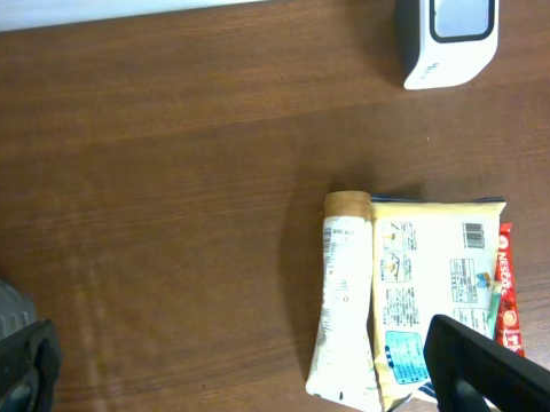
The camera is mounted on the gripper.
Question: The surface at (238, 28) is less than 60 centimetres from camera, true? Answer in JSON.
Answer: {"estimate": true}

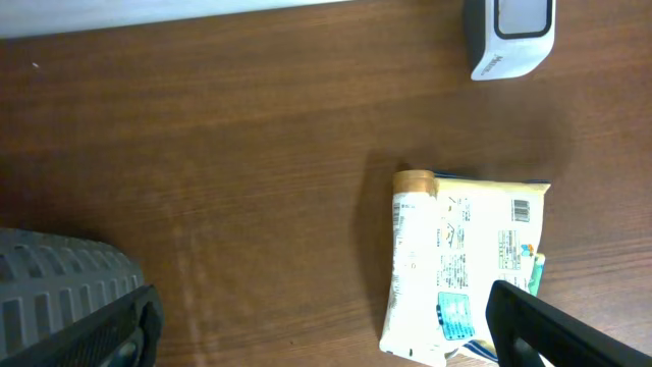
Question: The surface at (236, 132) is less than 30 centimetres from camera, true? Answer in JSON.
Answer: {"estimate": false}

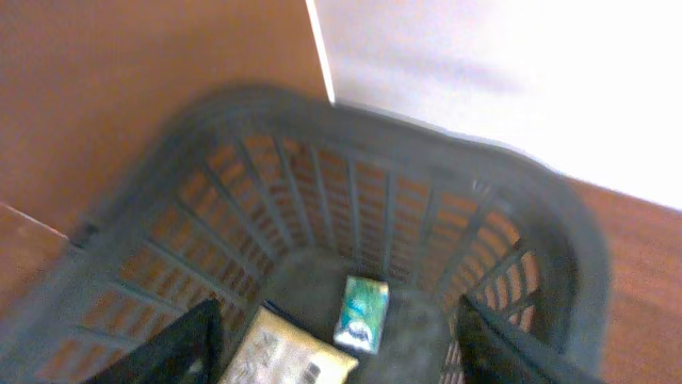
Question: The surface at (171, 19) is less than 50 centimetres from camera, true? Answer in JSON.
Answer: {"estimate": true}

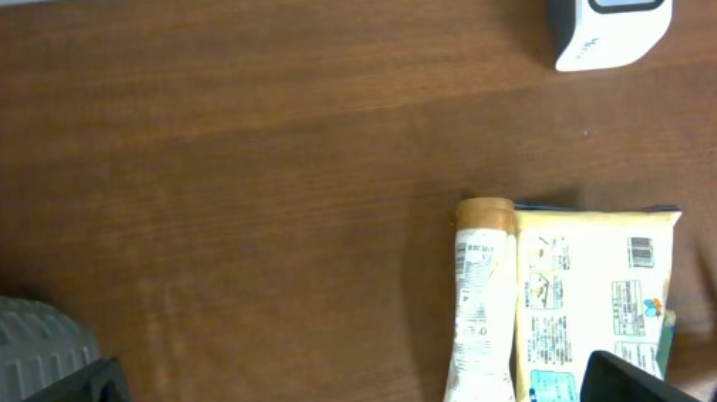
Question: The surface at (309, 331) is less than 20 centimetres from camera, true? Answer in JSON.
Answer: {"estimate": false}

